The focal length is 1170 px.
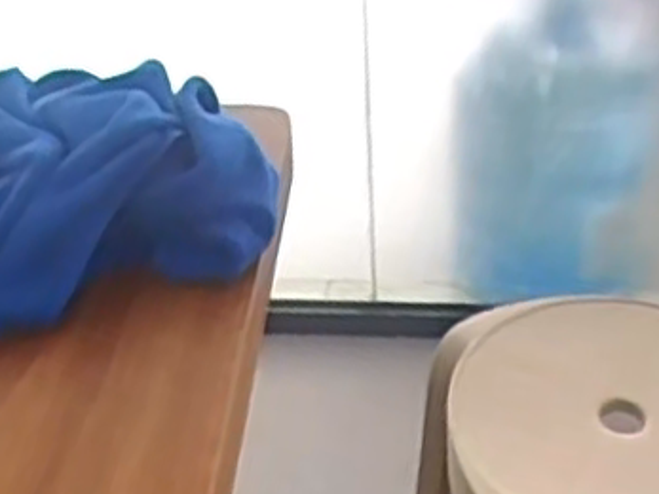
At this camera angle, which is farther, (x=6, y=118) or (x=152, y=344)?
(x=6, y=118)

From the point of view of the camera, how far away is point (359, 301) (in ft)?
5.331

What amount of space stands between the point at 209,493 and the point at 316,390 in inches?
40.01

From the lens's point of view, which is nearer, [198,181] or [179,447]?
[179,447]

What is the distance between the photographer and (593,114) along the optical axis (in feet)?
4.555

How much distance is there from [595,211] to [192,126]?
0.975 meters

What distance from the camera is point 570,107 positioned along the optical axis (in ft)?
4.541

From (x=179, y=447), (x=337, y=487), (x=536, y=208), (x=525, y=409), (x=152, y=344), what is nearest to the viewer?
(x=179, y=447)

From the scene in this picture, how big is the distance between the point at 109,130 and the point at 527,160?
0.945m

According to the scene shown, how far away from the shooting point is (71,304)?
53.7 cm

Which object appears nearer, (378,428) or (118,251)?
(118,251)

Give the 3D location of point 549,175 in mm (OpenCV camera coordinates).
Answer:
(267, -88, 1436)

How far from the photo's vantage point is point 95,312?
1.770 feet

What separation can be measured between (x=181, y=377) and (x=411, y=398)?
1012 millimetres

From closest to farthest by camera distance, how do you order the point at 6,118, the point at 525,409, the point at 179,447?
1. the point at 179,447
2. the point at 6,118
3. the point at 525,409

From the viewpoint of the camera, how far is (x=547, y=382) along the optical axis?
2.913 feet

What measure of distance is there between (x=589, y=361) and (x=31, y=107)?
19.16 inches

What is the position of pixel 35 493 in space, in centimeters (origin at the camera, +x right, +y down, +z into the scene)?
(-11.4, 9.5, 46.0)

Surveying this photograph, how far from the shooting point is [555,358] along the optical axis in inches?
35.61

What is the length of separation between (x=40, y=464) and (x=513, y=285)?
3.749ft

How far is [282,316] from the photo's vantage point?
5.193ft

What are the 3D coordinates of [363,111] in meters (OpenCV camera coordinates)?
(0.051, -0.204, 1.748)

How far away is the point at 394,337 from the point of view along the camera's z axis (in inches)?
62.19
